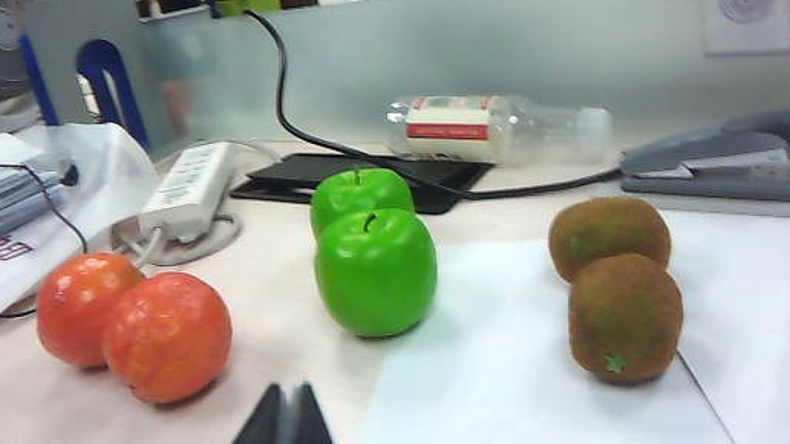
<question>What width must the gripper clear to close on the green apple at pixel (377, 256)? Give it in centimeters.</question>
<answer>Roughly 8 cm</answer>
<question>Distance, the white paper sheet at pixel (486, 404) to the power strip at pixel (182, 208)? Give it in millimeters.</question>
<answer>Roughly 350 mm</answer>
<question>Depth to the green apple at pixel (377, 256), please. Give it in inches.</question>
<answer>Roughly 16 in</answer>
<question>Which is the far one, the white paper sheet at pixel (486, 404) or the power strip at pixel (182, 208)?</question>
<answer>The power strip</answer>
